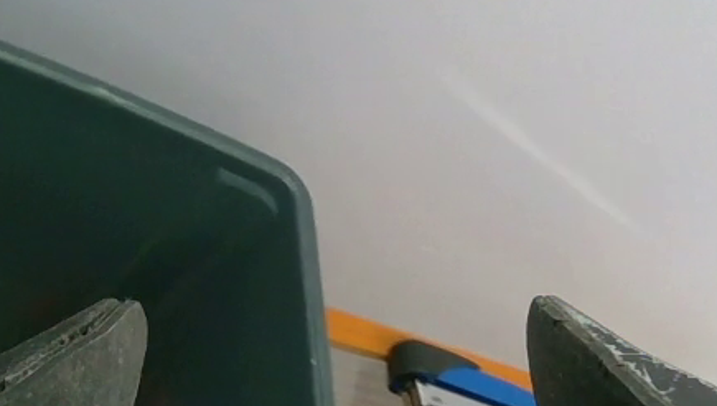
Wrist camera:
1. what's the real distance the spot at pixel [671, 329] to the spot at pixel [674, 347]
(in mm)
37 mm
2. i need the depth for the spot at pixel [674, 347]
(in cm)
64.5 cm
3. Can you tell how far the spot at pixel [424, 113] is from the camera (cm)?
40.5 cm
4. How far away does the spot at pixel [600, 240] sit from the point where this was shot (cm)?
51.0 cm
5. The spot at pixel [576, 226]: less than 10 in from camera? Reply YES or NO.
NO
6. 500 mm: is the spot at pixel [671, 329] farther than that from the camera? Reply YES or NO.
YES
